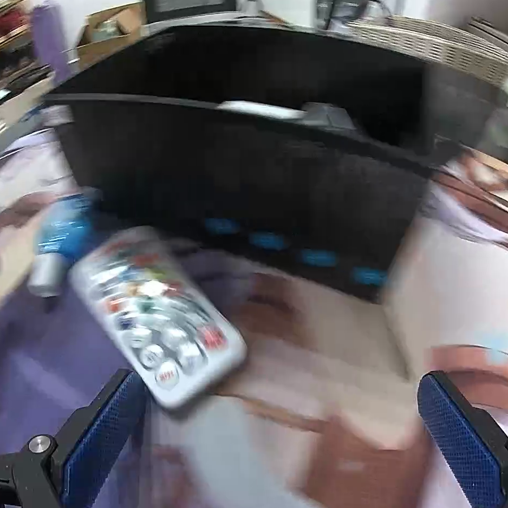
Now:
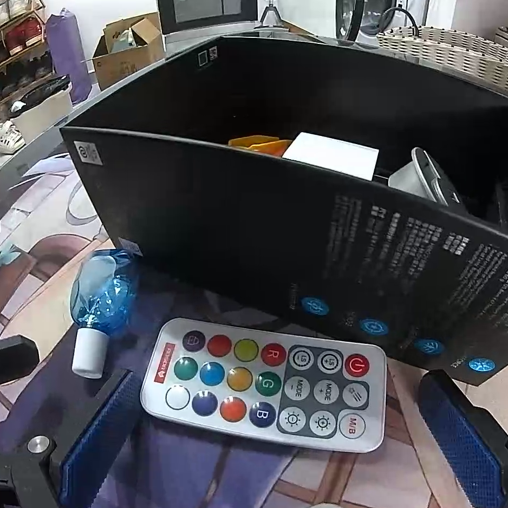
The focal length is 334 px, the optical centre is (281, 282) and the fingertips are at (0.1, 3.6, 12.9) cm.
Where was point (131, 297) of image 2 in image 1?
[91, 231]
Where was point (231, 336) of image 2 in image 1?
[167, 260]
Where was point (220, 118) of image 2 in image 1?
[176, 91]
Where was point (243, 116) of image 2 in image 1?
[194, 88]
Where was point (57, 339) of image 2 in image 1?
[24, 270]
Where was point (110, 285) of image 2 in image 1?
[73, 221]
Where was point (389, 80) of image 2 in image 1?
[318, 52]
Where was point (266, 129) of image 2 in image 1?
[215, 99]
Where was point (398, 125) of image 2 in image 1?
[321, 90]
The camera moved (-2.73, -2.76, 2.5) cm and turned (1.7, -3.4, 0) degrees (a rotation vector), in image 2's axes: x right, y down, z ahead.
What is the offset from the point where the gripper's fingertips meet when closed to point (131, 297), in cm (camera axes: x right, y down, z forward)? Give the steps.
In image 1: (91, 231)
Lens distortion: too large to triangulate
Depth ≈ 12.8 cm
Right of the camera ≈ -6.2 cm
Down from the camera ≈ 0.6 cm
From the fingertips = (right, down, depth) − fingertips = (-6.2, 0.6, 12.8) − (0.1, 3.6, 12.9) = (-6.3, -3.0, -0.1) cm
Would the fingertips close on that exact spot? no
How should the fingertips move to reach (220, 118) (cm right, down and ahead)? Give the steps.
In image 1: (176, 91)
Lens distortion: too large to triangulate
Depth ≈ 18.0 cm
Right of the camera ≈ -3.7 cm
Down from the camera ≈ -9.8 cm
From the fingertips = (right, down, depth) − fingertips = (-3.7, -9.8, 18.0) − (0.1, 3.6, 12.9) = (-3.8, -13.4, 5.1) cm
Would the fingertips close on that exact spot? no
